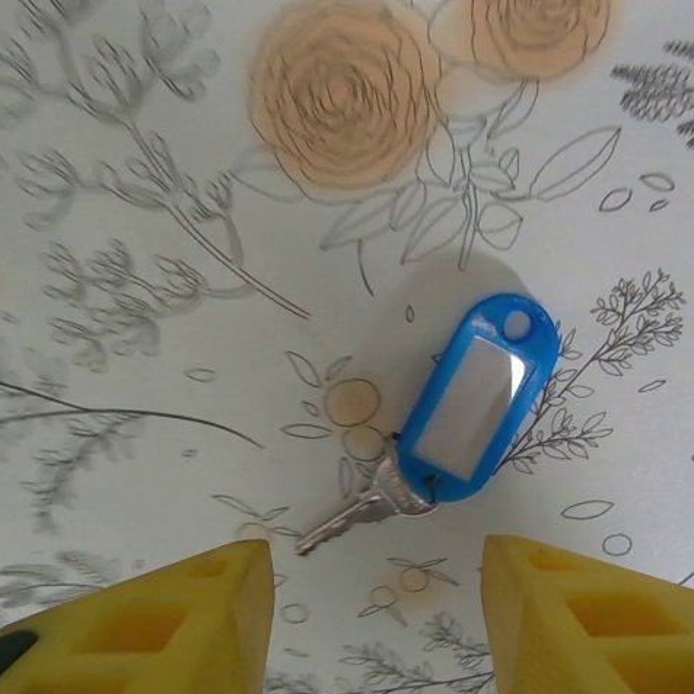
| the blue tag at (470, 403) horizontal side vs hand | right |
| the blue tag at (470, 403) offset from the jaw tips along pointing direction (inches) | 1.5 |
